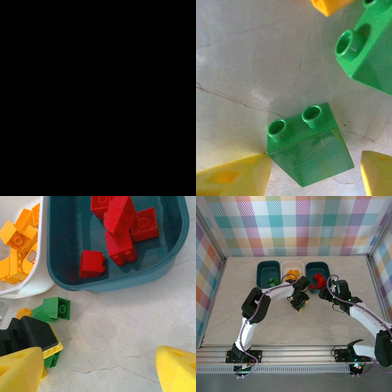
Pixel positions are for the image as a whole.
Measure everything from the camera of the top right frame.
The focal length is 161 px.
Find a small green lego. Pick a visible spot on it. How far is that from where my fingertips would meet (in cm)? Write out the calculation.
Where the fingertips would meet: at (314, 159), depth ≈ 9.3 cm
Small green lego: at (307, 145), depth ≈ 6.7 cm
Forward = object depth - fingertip depth = 6.7 - 9.3 = -2.6 cm
Right of the fingertips ≈ -0.3 cm
Down from the fingertips ≈ -1.6 cm
Total distance = √(forward² + right² + down²) = √((-2.6)² + (-0.3)² + (-1.6)²) = 3.1 cm
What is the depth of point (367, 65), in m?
0.049
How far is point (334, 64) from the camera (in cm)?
6.4
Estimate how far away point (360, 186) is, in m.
0.141
